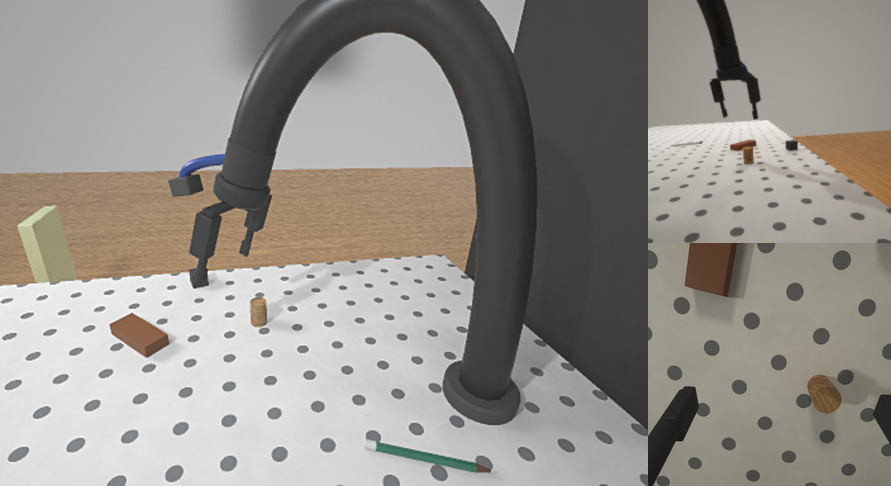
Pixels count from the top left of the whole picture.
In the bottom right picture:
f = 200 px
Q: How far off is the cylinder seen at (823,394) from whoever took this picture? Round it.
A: approx. 18 cm
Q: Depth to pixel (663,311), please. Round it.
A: approx. 21 cm
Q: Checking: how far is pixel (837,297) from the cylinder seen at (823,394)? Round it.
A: approx. 10 cm
